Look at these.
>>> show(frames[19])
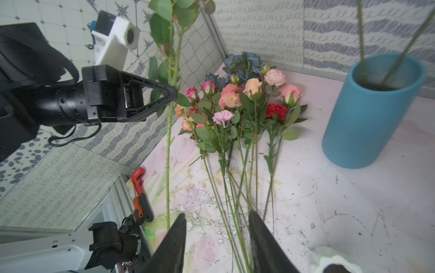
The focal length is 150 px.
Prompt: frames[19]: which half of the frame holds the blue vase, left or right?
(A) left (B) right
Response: (B)

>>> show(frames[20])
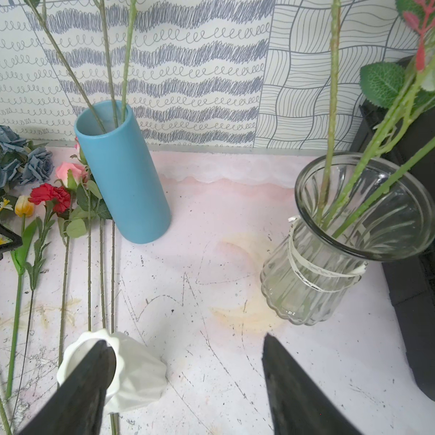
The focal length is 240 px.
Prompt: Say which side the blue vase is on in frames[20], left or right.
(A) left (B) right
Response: (A)

